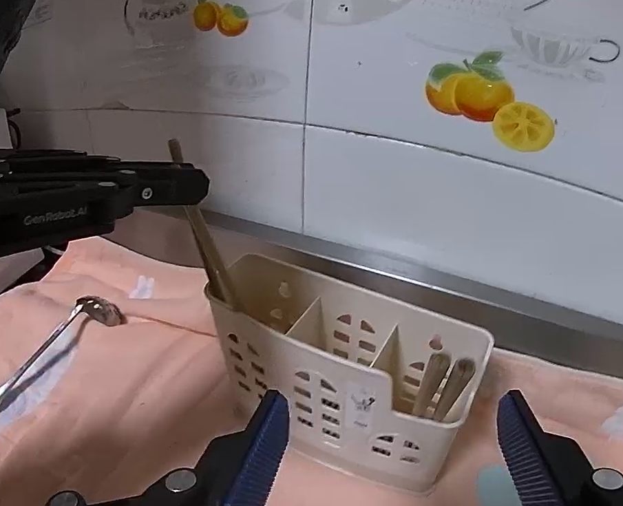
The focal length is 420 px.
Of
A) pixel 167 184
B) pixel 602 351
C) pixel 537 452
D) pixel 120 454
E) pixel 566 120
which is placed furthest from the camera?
pixel 120 454

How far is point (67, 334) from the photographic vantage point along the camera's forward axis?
0.44 m

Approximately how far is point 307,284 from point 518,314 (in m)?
0.17

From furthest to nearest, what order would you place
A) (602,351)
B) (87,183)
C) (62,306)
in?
(62,306), (602,351), (87,183)

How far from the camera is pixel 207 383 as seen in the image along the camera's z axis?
397 mm

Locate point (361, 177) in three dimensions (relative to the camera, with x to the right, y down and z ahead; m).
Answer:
(0.041, -0.063, 0.353)

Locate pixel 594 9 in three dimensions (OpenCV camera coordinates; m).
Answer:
(0.176, -0.170, 0.202)

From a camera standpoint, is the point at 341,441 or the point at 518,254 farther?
the point at 518,254

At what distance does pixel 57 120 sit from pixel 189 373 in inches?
16.54

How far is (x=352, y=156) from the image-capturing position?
34.8 centimetres

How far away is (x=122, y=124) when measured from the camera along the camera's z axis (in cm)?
46.0

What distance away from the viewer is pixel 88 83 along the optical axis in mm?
455

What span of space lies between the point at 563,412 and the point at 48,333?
56.1 centimetres

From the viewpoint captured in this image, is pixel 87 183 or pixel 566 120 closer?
pixel 87 183

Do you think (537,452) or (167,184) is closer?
(537,452)

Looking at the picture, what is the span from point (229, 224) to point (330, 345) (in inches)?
6.78

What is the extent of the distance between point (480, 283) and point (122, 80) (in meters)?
0.44

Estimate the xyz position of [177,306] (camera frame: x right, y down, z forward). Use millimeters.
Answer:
(-150, 56, 455)

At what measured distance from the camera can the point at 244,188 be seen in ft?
1.38

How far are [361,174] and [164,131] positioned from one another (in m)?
0.23

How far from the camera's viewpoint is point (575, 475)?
6.8 centimetres

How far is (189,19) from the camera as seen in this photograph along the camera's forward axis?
351mm

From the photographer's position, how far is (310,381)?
0.27m
